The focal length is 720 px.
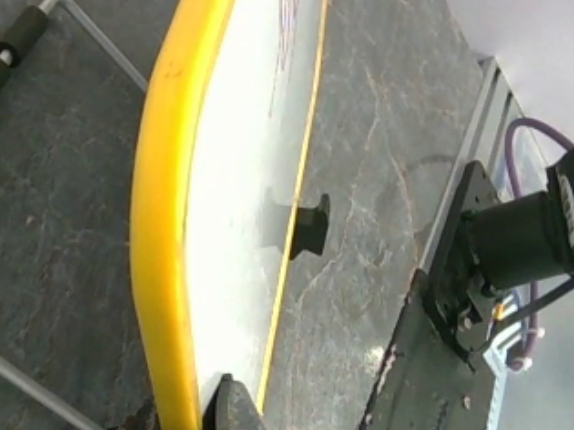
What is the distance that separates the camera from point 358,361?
1.307 ft

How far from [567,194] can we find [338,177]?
15.9 cm

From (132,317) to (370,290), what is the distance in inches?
7.76

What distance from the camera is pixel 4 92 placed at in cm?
25.9

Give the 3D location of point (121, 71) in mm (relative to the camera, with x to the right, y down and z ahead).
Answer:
(-73, -62, 316)

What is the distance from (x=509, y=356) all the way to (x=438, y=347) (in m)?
0.124

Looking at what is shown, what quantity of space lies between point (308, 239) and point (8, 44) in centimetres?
16.4

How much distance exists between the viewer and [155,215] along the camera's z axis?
0.090 metres

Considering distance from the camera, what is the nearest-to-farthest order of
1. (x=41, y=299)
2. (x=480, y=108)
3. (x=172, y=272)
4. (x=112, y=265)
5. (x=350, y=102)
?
(x=172, y=272) < (x=41, y=299) < (x=112, y=265) < (x=350, y=102) < (x=480, y=108)

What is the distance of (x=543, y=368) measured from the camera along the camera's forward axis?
635 millimetres

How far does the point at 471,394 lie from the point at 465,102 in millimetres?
299

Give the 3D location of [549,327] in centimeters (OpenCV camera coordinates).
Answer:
(23.9, 10.5, 67.9)

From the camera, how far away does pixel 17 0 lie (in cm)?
28.0

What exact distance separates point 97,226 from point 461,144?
439 millimetres

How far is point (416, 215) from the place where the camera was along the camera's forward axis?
0.523 m

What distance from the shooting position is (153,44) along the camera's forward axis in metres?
0.341

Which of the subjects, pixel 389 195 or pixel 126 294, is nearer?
pixel 126 294

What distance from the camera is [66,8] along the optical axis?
0.300 m

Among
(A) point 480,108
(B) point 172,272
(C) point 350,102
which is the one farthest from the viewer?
(A) point 480,108

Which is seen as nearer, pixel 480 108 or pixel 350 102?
pixel 350 102

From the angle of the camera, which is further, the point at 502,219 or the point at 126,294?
the point at 502,219

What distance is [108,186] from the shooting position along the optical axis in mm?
286

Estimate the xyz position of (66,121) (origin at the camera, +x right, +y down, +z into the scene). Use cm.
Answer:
(-8.7, -3.7, 27.9)
